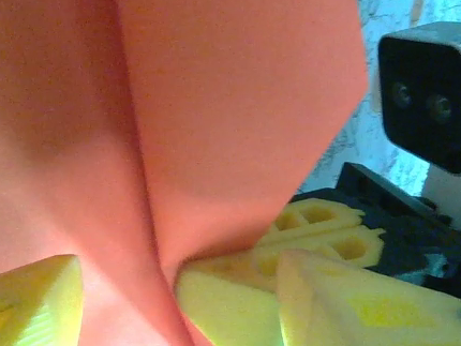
Relative to the gripper, how far over to the left or right is the red-orange paper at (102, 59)? Report lengths in inches. Just the number. Use signs: + is right.
-0.8
After a 3 in push forward along its pointing axis, is the end effector still shy of the red-orange paper? Write 1 for yes and 0 for no.
0
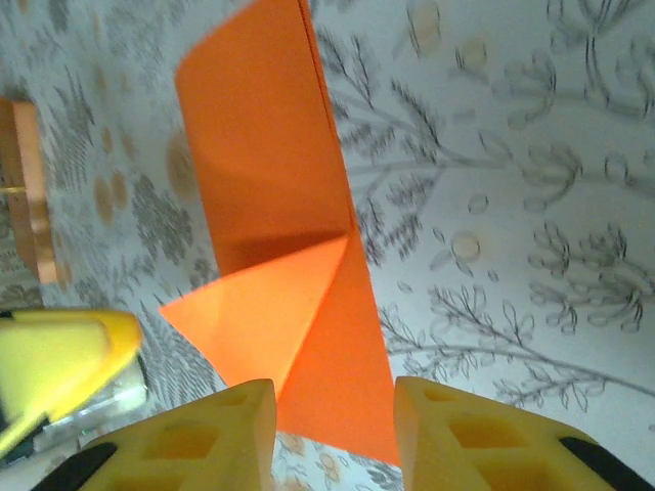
Relative to the gripper, how far over to the left or right is the red-orange paper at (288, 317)? Report lengths in inches. Just the number. Use signs: + is right.
-0.8
After a 7.2 in push forward along its pointing axis, is the end effector still shy of the red-orange paper? Write 1 for yes and 0 for no.
0
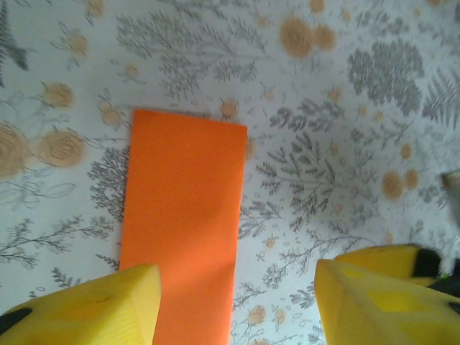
Relative to the gripper, how far over to the left or right is the red-orange paper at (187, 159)? Report lengths in inches. Just the number. Use signs: + is right.
-1.6
After a 10 in push forward along its pointing axis, is the end effector still shy of the red-orange paper? Write 1 for yes and 0 for no.
0
